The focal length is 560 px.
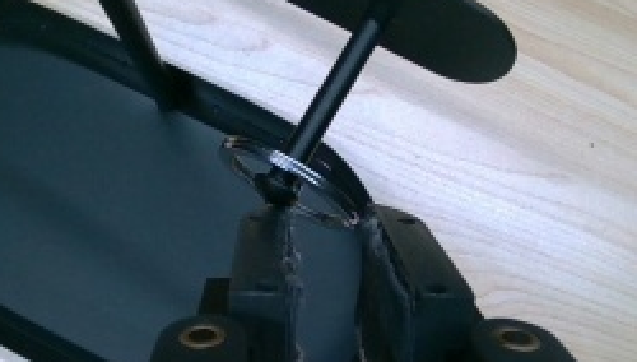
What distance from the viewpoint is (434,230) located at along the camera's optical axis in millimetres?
294

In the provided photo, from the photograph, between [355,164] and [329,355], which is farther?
[355,164]

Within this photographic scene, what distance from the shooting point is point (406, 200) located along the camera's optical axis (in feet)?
0.98

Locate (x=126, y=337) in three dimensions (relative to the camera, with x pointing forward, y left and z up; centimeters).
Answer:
(26.6, 9.6, -7.8)

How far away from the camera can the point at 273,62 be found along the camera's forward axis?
1.015ft

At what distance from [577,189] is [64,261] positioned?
0.890 ft

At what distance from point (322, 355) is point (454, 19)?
0.21m

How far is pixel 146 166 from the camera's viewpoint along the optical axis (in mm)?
287

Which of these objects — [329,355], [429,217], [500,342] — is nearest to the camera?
[500,342]

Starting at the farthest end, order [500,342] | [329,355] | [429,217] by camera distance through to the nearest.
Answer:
[429,217], [329,355], [500,342]

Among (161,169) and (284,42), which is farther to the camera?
(284,42)

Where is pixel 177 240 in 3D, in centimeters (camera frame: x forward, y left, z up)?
(27.9, 7.3, -3.1)

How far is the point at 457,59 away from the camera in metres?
0.11

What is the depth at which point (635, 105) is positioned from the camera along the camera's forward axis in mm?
318

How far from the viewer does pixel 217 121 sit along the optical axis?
0.959ft

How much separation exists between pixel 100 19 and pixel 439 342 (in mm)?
292

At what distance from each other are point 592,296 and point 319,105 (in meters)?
0.25

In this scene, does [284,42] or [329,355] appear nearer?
[329,355]

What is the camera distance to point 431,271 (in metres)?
0.08

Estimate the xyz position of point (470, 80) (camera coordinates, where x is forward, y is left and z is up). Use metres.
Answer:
(0.114, -0.030, 0.020)

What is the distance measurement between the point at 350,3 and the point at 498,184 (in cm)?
21.3

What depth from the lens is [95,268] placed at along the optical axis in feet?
0.90

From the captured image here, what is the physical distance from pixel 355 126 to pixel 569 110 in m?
0.12
